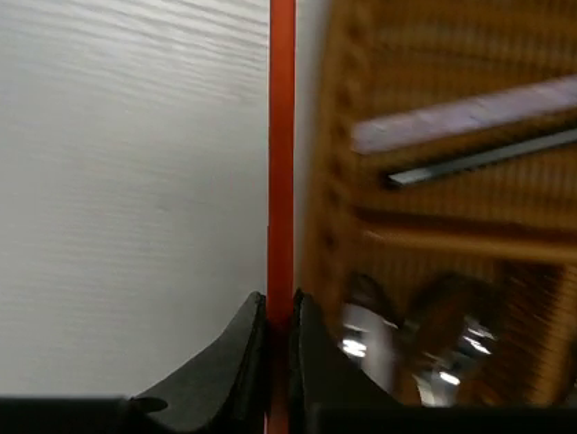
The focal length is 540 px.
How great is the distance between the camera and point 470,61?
23.3cm

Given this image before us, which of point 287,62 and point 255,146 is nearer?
point 287,62

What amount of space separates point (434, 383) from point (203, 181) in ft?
0.461

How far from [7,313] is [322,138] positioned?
164 millimetres

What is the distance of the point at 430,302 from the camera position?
0.241 m

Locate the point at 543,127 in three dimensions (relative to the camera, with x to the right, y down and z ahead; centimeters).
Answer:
(11.4, -4.0, 23.9)

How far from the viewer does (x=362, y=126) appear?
0.225 metres

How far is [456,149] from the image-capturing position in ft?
0.777

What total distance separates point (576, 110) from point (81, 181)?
0.220 metres

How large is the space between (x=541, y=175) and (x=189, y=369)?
0.211 meters

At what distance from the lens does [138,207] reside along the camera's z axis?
9.35 inches

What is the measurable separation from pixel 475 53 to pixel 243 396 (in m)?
0.199

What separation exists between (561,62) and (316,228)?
0.142m

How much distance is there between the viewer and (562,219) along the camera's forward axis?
0.830ft

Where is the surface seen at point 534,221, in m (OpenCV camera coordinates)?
(0.117, 0.002, 0.252)

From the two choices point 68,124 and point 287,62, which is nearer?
point 287,62

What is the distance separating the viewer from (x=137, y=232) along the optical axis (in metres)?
0.239

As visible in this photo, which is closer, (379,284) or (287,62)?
(287,62)

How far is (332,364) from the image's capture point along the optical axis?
93 millimetres

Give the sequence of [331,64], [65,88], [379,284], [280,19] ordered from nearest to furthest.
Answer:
[280,19], [331,64], [65,88], [379,284]

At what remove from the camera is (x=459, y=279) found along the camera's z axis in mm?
246

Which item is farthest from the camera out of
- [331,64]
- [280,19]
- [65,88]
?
[65,88]

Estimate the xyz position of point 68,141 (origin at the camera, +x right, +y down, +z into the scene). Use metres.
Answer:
(-0.092, -0.031, 0.229)
